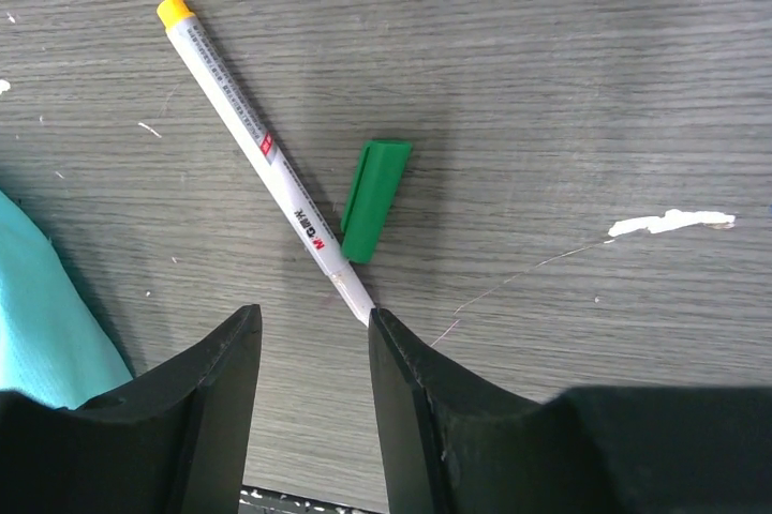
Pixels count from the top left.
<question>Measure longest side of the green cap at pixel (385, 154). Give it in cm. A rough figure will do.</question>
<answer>That's around 4 cm.</answer>
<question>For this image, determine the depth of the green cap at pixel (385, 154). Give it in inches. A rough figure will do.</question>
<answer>It's roughly 5 in from the lens.</answer>
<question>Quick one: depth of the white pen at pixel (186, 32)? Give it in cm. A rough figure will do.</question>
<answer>The white pen at pixel (186, 32) sits about 14 cm away.</answer>
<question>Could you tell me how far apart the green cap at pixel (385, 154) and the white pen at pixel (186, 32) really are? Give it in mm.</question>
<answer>Roughly 71 mm in a straight line.</answer>
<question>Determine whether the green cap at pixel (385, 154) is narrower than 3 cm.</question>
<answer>yep</answer>
